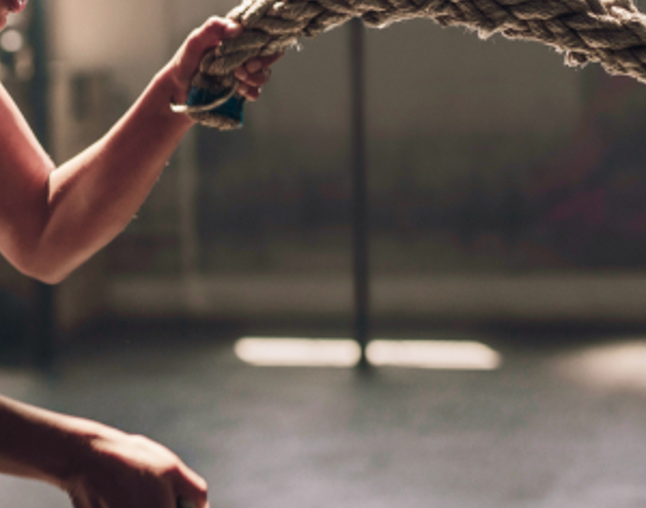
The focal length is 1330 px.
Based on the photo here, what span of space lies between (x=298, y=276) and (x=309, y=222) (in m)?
0.24

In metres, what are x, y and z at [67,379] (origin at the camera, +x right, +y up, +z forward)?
(-0.91, -0.45, 4.72)

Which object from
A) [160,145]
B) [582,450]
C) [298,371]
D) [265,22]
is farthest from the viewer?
[298,371]

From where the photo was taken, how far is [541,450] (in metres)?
3.75

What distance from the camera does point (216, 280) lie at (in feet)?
19.1

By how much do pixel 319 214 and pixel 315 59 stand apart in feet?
2.20

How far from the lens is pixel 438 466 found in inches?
142

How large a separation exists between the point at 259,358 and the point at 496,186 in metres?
1.28

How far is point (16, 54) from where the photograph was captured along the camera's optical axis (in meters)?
4.99

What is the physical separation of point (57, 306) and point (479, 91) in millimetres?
1954

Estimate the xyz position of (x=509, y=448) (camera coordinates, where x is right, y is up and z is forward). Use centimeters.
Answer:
(51, -54, 378)

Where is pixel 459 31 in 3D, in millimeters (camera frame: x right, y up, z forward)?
(561, 918, 5525)

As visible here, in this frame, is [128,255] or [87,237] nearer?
[87,237]

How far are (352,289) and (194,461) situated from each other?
2252 millimetres

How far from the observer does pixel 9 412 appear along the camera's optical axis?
76 cm

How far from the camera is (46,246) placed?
121cm

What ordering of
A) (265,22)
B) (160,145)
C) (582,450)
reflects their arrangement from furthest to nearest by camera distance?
(582,450)
(160,145)
(265,22)

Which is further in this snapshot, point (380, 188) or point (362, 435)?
point (380, 188)

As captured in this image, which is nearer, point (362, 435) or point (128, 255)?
point (362, 435)

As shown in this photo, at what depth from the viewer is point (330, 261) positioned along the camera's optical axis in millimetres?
5756

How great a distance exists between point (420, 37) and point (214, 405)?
2.02 metres

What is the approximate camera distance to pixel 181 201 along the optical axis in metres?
5.78

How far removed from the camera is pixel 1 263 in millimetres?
5224
